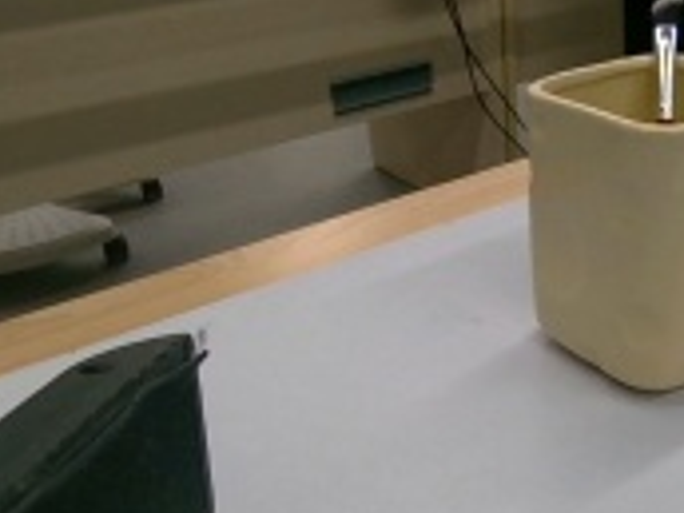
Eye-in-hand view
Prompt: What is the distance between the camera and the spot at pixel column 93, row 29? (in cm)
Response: 139.2 centimeters

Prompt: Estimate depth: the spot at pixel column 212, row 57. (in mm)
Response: 1488 millimeters

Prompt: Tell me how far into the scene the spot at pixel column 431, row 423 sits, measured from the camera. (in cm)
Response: 32.2 centimeters

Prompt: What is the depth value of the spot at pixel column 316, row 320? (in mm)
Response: 406 millimeters

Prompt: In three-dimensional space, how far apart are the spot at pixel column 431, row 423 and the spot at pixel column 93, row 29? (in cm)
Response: 120.4 centimeters

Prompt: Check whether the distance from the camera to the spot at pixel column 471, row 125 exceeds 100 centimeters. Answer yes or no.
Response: yes

